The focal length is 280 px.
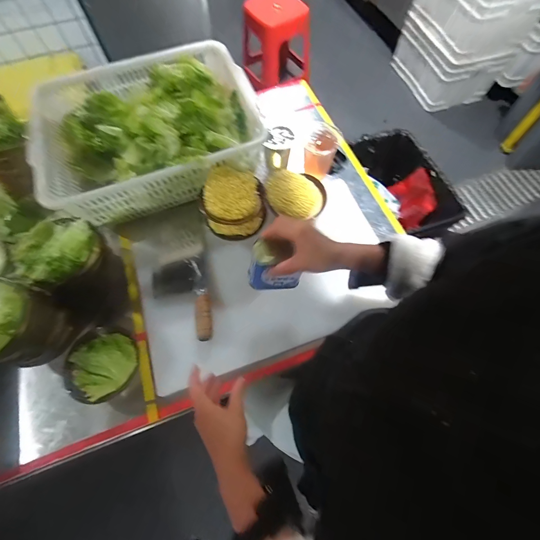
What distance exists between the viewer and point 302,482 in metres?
0.43

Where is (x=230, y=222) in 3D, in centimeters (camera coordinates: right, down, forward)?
(-8.2, -9.8, 58.8)

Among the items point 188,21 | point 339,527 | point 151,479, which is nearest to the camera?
point 339,527

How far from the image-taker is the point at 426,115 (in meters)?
2.21

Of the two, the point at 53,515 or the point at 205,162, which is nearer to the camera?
the point at 205,162

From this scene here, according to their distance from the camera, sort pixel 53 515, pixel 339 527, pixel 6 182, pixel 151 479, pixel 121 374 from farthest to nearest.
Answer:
pixel 151 479
pixel 53 515
pixel 6 182
pixel 121 374
pixel 339 527

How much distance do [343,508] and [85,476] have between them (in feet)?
4.27

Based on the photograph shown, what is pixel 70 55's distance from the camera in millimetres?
1458

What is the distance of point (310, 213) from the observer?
0.65 metres

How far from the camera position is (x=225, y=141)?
0.61 m

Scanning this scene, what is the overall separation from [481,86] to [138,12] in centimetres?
222.1

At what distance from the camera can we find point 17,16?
132.9cm

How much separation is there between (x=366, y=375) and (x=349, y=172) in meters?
0.53

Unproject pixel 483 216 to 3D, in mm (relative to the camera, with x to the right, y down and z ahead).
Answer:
(1307, -329, 1738)

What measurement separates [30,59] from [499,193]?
8.933ft

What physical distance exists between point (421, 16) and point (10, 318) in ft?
9.32

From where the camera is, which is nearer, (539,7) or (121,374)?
(121,374)

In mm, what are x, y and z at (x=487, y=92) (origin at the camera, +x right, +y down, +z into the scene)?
(1568, -1276, 2045)

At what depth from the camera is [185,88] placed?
2.416ft

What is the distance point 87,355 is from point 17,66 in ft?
5.61

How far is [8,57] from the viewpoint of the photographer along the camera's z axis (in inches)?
54.16

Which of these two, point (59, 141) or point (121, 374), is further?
point (59, 141)

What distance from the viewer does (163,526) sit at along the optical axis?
1195 mm
